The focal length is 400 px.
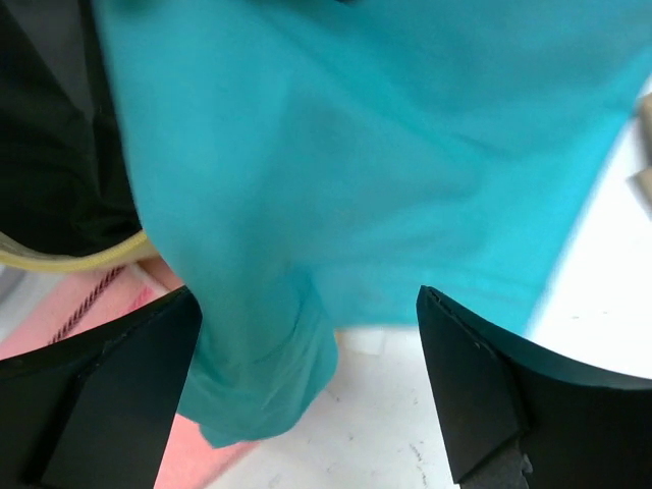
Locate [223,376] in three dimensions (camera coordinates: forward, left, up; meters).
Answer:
(0.161, 0.042, -0.051)

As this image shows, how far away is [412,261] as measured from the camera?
28.9 cm

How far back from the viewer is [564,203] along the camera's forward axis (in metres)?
0.300

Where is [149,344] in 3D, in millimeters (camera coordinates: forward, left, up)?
(105, 47, -25)

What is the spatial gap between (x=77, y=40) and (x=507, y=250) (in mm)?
369

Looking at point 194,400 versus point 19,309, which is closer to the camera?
point 194,400

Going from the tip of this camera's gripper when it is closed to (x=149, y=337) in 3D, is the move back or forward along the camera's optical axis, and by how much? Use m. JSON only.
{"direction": "back", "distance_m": 0.045}

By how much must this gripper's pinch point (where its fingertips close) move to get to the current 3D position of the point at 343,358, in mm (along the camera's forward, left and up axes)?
(163, -20, -67)

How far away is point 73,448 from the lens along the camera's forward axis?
2.93 inches

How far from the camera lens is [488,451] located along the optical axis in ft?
0.283

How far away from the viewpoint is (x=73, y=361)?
77 millimetres

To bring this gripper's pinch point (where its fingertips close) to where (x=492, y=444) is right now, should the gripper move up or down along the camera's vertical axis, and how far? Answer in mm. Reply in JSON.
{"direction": "down", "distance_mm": 25}

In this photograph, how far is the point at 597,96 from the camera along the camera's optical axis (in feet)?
0.948

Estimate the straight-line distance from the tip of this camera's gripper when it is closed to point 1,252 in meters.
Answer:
0.178

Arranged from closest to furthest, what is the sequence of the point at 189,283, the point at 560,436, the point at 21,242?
the point at 560,436 → the point at 189,283 → the point at 21,242

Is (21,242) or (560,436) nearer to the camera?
(560,436)

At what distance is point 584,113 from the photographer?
0.956 ft

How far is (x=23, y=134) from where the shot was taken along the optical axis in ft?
0.927

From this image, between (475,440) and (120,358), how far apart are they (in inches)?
3.35

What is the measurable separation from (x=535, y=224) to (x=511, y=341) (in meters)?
0.240

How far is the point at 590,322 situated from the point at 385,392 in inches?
6.54

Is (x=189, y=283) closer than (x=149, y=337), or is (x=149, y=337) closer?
(x=149, y=337)

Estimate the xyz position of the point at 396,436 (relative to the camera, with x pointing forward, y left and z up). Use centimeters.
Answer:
(31.2, -5.5, -14.6)

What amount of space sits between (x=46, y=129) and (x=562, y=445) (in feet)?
1.175

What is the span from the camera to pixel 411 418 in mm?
311

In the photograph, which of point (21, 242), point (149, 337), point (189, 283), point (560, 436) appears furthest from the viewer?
point (21, 242)

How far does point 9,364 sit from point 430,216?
246 mm
